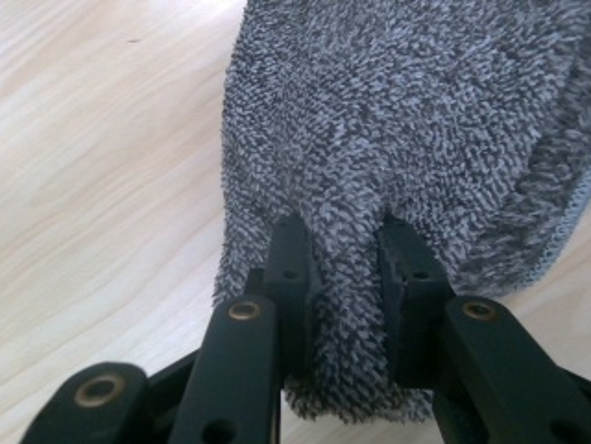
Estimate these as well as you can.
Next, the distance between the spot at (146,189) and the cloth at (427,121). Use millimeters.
119
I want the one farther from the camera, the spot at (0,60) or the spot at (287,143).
spot at (0,60)
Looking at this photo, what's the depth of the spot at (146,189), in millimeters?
173
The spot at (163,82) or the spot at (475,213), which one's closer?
spot at (475,213)
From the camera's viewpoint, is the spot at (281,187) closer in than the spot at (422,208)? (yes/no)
No.
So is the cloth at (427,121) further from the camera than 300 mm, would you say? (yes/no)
No.
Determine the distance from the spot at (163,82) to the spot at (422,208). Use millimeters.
139
